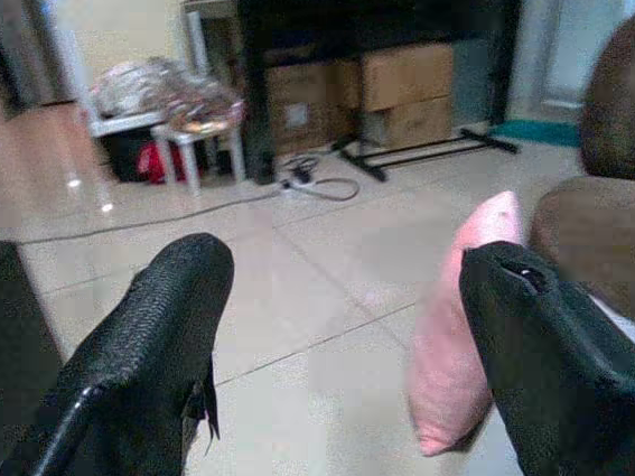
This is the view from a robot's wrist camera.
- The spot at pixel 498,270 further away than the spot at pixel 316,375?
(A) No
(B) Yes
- (A) No
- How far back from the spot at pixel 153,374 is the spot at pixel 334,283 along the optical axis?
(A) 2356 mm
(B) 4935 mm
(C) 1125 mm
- (C) 1125 mm
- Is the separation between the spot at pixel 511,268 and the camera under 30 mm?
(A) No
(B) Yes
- (A) No
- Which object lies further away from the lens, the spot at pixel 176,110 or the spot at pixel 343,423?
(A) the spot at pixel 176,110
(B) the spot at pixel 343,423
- (A) the spot at pixel 176,110
